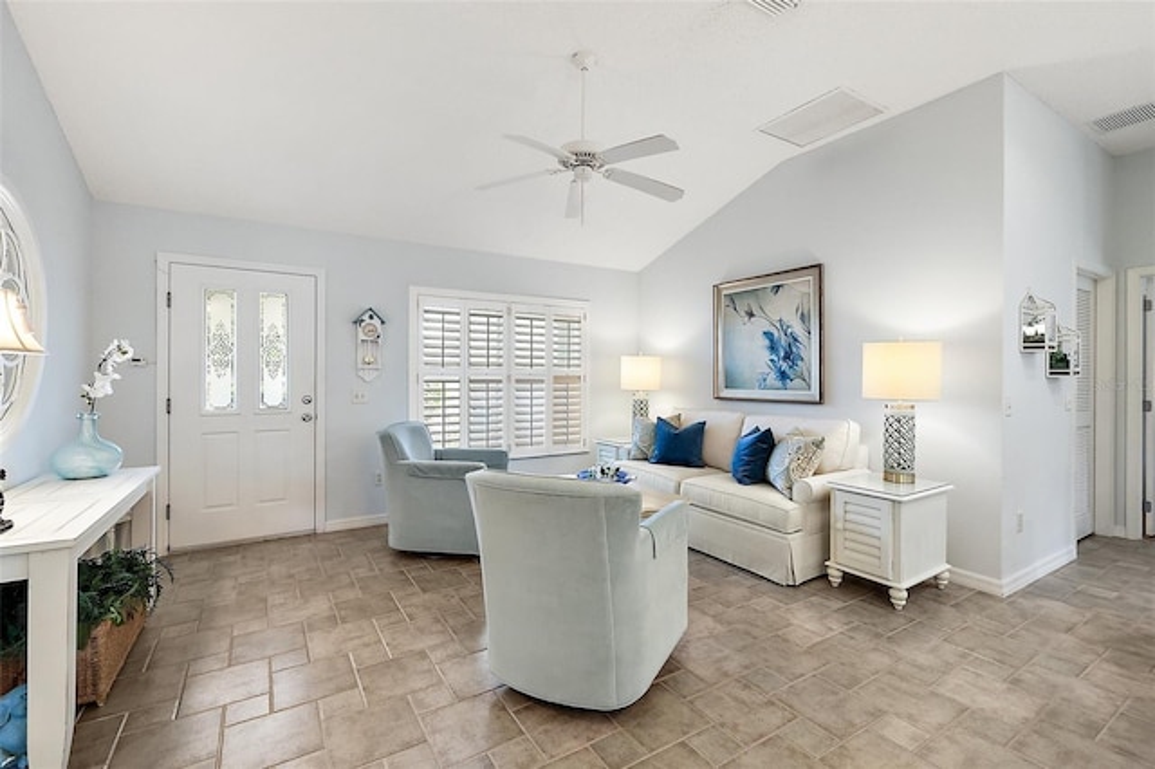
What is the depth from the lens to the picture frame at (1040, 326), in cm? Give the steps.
Edges: (1031, 292), (1031, 352)
Real span parallel to the image plane ≈ 38.0 cm
Apparent span = 352 − 292 = 60 px
Focal length ≈ 540 px
Depth = focal length × real span ÷ apparent span = 540 × 38.0 ÷ 60 = 342.0 cm
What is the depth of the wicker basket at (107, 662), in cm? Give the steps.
Edges: (137, 608), (86, 705)
Real span parallel to the image plane ≈ 43.0 cm
Apparent span = √((137 − 86)² + (705 − 608)²) = 110 px
Depth = focal length × real span ÷ apparent span = 540 × 43.0 ÷ 110 = 211.1 cm
